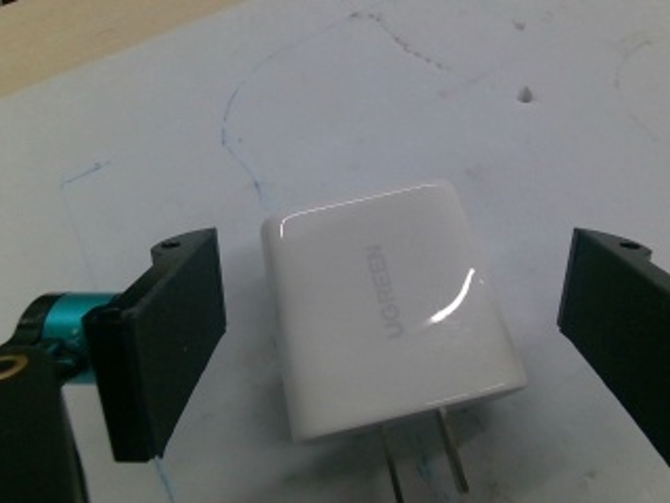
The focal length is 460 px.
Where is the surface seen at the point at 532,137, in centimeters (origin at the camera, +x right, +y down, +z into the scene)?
(6.2, -3.6, 13.9)

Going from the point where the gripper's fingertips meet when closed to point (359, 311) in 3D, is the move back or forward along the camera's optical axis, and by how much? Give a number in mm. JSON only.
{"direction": "back", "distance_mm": 20}

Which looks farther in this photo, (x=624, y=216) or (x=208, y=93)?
(x=208, y=93)

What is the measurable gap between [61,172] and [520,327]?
143mm

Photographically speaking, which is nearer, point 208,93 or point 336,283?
point 336,283

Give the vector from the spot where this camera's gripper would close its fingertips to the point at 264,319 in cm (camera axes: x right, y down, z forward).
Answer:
(-3.2, 1.0, 0.7)

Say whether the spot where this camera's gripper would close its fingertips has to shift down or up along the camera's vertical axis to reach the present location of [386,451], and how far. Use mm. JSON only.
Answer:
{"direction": "down", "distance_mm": 37}

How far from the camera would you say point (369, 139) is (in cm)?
14.3

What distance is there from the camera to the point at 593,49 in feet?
0.502

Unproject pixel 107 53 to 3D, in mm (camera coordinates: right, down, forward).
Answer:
(-83, -72, 168)

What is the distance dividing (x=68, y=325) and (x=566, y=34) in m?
0.174

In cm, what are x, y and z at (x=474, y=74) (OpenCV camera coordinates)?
(4.7, -6.0, 15.1)

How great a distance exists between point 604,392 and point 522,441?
0.078 ft

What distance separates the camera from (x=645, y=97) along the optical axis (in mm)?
143

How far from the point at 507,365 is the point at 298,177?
0.081 m

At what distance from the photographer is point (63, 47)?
0.172 m

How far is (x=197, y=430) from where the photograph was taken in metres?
0.110

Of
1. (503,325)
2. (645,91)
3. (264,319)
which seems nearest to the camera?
(503,325)

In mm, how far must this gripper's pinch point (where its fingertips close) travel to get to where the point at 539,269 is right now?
42

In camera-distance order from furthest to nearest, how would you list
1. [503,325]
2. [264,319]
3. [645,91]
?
[645,91], [264,319], [503,325]

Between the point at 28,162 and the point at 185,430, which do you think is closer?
the point at 185,430

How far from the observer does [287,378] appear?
0.090 meters

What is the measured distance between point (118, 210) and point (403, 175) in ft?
0.281

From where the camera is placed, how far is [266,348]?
11.7 cm

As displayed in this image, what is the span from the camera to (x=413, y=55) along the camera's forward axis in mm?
157

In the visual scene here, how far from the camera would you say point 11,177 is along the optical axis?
0.145 metres

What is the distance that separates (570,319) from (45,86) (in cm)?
18.0
